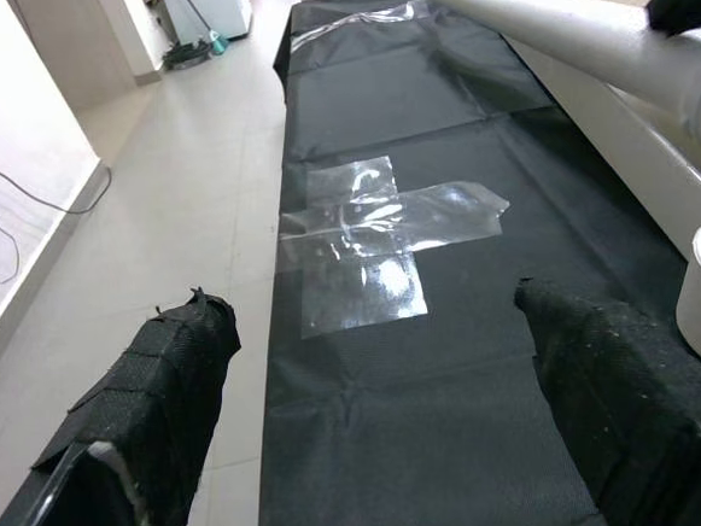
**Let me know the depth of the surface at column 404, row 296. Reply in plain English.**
The camera sees the surface at column 404, row 296 at a depth of 9.1 in.

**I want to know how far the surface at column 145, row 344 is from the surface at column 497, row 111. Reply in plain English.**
The surface at column 145, row 344 and the surface at column 497, row 111 sit about 12.9 in from each other.

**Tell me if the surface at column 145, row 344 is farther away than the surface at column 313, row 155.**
No.

